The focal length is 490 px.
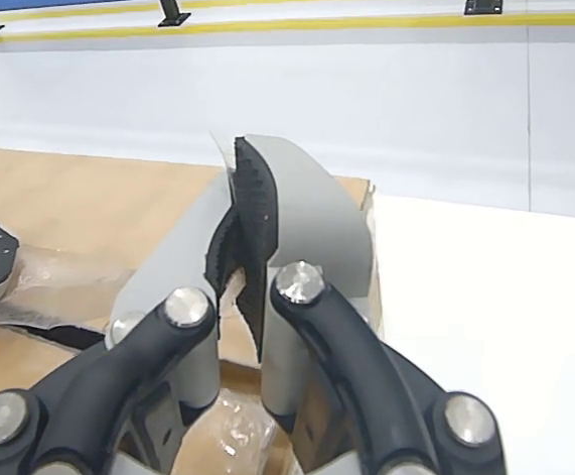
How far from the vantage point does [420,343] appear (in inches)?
14.20

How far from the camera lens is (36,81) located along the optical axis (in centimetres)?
205.9

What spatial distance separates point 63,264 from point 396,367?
210mm

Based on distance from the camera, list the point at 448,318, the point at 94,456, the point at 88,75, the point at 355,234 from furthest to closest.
the point at 88,75
the point at 448,318
the point at 355,234
the point at 94,456

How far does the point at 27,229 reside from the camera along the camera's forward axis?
0.269 metres

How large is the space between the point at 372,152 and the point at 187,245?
4.367 feet

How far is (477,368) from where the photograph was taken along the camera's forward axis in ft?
1.125

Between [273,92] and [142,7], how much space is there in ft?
3.966

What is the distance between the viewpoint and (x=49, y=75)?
6.827 ft

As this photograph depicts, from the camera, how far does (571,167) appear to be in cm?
123.8

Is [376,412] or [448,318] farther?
[448,318]

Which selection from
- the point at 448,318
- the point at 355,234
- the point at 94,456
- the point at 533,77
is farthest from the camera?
the point at 533,77

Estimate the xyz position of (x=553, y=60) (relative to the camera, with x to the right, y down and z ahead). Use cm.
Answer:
(85.2, -54.8, 154.5)

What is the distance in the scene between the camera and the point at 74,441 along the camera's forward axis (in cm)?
6.8

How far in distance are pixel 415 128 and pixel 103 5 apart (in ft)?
6.356

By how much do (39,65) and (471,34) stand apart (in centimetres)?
195.1

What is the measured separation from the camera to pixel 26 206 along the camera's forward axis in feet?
0.934

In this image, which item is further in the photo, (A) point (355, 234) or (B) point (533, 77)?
(B) point (533, 77)

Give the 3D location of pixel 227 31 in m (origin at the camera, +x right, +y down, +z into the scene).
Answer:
(-0.297, -0.882, 2.062)

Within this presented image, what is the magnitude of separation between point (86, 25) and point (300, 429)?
278.9 cm

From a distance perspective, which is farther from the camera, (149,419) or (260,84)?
(260,84)

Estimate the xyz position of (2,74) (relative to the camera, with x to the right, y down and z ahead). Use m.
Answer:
(-1.428, -0.757, 2.181)

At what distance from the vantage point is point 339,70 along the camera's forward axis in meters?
1.710
